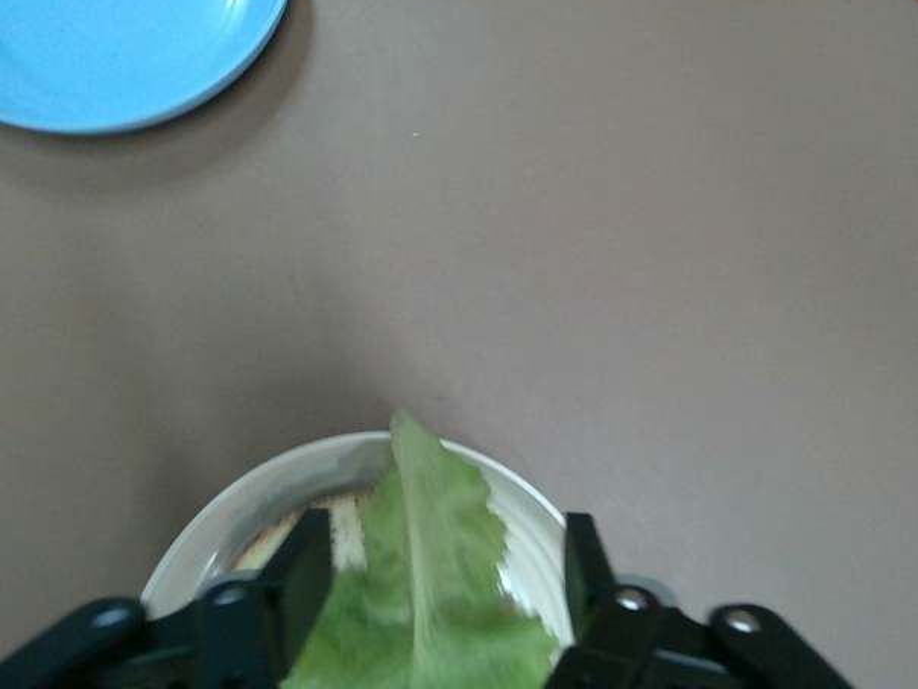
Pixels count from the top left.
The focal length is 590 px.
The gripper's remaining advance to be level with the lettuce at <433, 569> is four centimetres.
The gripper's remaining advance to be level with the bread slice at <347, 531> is eight centimetres.
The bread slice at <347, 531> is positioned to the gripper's left.
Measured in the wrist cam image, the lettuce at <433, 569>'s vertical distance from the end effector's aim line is three centimetres down.
